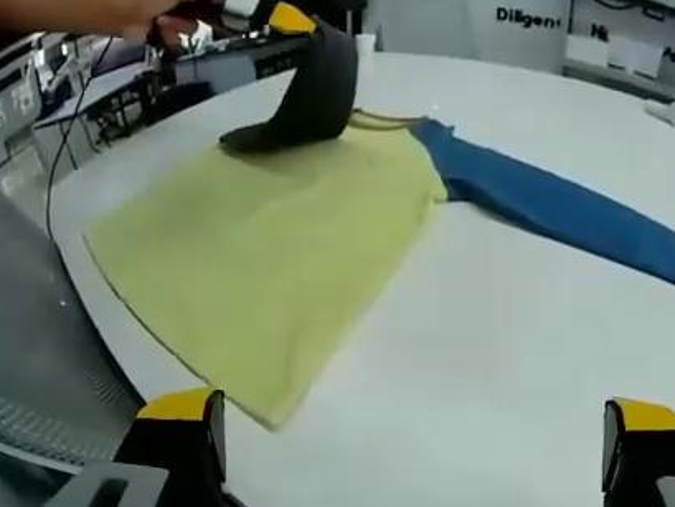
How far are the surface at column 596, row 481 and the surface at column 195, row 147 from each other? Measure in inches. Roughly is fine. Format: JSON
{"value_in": 24}
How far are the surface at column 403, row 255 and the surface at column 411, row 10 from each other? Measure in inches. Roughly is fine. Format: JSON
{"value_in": 53}
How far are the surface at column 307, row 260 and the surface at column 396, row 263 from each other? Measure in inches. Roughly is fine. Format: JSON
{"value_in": 3}
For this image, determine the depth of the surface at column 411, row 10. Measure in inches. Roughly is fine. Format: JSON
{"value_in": 46}
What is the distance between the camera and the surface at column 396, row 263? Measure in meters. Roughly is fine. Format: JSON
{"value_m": 0.25}
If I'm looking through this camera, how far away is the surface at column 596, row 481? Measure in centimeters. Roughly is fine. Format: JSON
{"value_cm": 11}
